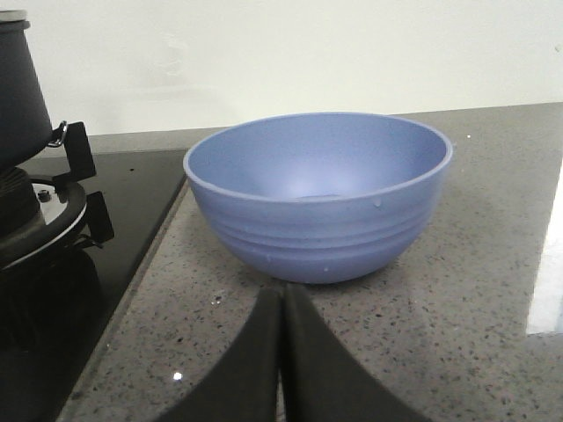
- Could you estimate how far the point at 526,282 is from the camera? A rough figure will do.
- About 24 cm
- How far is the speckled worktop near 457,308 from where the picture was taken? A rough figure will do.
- About 23 cm
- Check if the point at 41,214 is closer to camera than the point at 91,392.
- No
